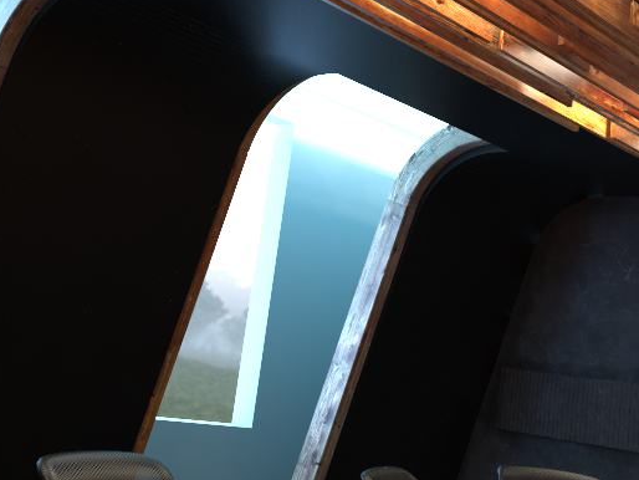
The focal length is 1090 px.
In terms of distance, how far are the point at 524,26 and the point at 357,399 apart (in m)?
3.80

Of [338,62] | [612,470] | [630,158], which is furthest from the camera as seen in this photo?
[612,470]

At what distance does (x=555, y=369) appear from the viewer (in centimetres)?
831

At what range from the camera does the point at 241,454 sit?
7.92 meters

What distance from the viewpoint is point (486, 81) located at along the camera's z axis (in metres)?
5.08

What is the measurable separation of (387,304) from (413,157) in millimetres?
993

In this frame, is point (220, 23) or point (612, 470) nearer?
point (220, 23)

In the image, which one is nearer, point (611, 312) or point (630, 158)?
point (630, 158)

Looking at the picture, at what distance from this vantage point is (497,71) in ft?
16.5

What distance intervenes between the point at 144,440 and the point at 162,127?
71.0 inches

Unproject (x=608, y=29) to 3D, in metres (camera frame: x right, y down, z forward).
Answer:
(1.11, -0.81, 4.18)

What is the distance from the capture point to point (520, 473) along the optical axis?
214 inches

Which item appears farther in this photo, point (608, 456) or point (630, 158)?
point (608, 456)

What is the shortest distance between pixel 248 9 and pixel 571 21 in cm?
147

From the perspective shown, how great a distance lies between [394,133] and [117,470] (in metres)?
6.51

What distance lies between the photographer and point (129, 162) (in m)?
5.57

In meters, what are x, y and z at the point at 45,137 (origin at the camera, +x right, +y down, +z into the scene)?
(-1.32, -0.49, 5.16)

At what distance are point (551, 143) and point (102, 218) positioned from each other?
109 inches

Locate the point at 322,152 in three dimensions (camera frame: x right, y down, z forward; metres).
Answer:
(0.02, -0.68, 8.50)

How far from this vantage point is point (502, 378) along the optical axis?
337 inches

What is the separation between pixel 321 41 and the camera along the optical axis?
5168mm

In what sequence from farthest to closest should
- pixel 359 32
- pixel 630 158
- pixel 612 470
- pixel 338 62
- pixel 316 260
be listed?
pixel 316 260, pixel 612 470, pixel 630 158, pixel 338 62, pixel 359 32

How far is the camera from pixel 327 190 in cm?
855
